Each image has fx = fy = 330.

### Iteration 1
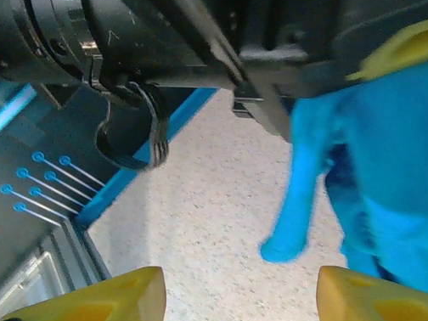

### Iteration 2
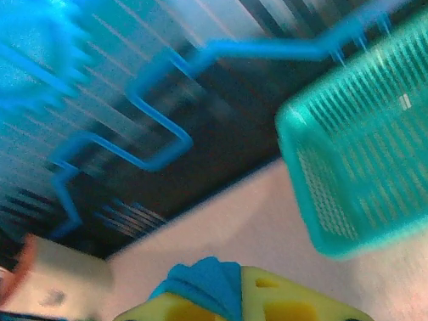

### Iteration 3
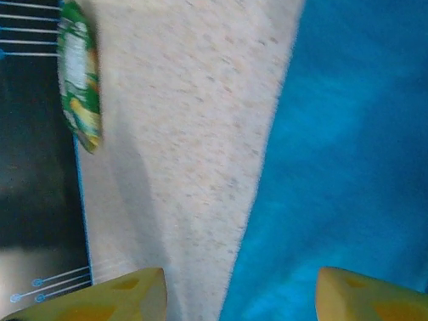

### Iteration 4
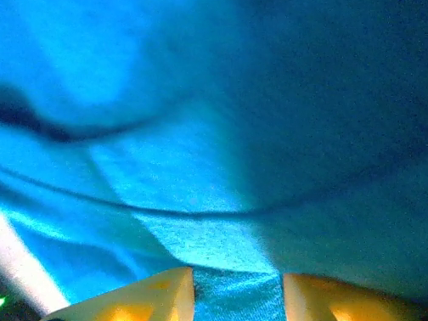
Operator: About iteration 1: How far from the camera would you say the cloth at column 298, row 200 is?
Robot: 108 millimetres.
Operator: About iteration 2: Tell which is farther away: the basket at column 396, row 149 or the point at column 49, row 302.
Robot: The point at column 49, row 302.
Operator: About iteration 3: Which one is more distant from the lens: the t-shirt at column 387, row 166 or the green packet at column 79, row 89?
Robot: The green packet.
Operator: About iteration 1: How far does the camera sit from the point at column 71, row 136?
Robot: 586 millimetres.
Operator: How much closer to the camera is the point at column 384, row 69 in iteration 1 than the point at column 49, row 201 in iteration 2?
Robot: 658 millimetres.
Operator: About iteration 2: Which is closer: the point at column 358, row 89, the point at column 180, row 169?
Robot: The point at column 358, row 89.
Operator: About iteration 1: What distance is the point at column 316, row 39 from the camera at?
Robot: 68 millimetres.
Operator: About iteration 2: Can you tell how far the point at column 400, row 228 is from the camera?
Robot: 330 millimetres.
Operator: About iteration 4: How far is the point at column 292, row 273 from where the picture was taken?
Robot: 86 millimetres.
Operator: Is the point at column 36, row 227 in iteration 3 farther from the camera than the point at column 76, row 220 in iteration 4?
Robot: Yes.
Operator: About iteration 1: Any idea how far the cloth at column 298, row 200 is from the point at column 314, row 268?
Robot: 300 millimetres.
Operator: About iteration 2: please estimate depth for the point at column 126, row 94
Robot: 531 millimetres.
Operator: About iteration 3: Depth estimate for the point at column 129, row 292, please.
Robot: 76 millimetres.
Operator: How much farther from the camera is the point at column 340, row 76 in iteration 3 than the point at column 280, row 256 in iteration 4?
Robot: 39 millimetres.
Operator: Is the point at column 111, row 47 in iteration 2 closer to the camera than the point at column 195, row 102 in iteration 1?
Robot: Yes.
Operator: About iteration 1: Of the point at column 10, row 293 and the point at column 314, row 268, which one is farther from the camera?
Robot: The point at column 10, row 293.
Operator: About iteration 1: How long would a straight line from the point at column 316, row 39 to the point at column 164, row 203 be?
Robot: 497 millimetres.
